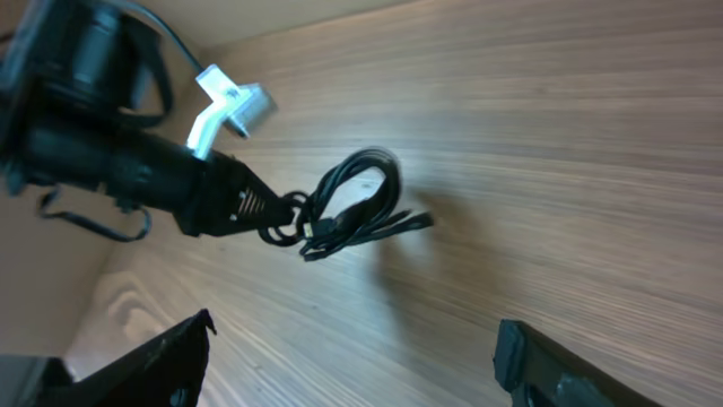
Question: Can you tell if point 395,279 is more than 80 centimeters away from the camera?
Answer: Nope

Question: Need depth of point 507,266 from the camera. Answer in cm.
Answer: I'd estimate 33 centimeters.

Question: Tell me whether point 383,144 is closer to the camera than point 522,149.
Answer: Nope

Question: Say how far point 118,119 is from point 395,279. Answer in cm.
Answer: They're about 29 centimeters apart.

